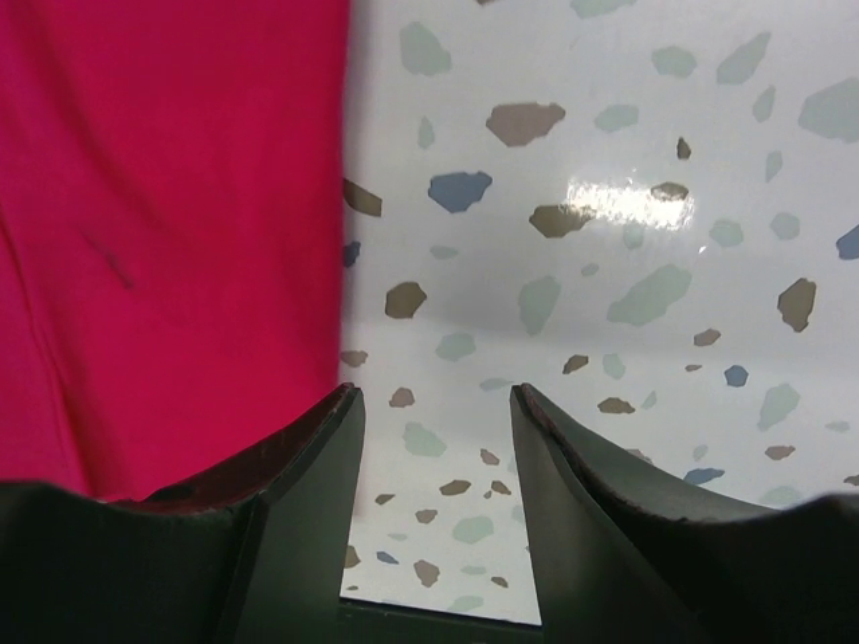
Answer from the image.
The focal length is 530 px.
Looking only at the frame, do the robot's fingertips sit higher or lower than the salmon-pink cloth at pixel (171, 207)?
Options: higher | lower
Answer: lower
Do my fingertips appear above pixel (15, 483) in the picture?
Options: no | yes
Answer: yes
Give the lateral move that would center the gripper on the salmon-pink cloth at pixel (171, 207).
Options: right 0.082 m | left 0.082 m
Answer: left 0.082 m
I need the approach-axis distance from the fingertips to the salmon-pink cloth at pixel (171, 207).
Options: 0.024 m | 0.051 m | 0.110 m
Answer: 0.051 m
